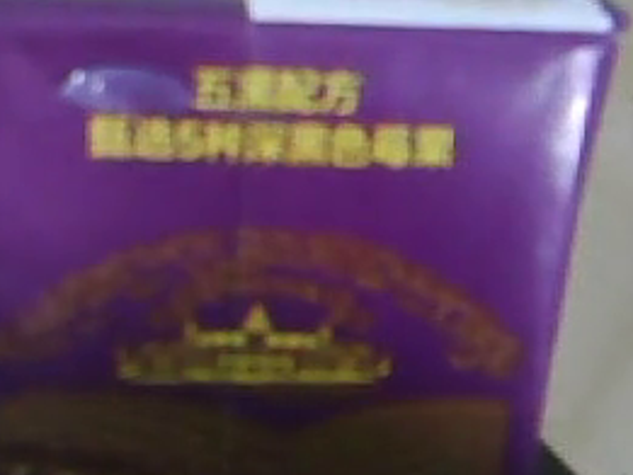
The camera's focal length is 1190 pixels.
The surface at (491,195) — depth?
Answer:
The surface at (491,195) appears at a camera distance of 8.0 cm.
What is the distance between the camera and the surface at (103,410)?
Answer:
The estimated depth of the surface at (103,410) from the camera is 8.3 cm.
I want to know how far the surface at (103,410) is from the surface at (306,367).
Answer:
The direct distance between the surface at (103,410) and the surface at (306,367) works out to 1.4 cm.
Is the gap between the camera and the surface at (306,367) smaller than 5 cm? Yes or no?
Answer:
No
How far do you reckon the surface at (442,76) is from the surface at (32,384)?
Answer:
The segment joining the surface at (442,76) and the surface at (32,384) has a length of 3.5 cm.
is the surface at (449,139) closer than 3 cm to the camera
Yes or no?
Answer:
No
How far is the surface at (32,384) from where the picture was taken?
Answer:
The camera is separated from the surface at (32,384) by 8.2 cm.
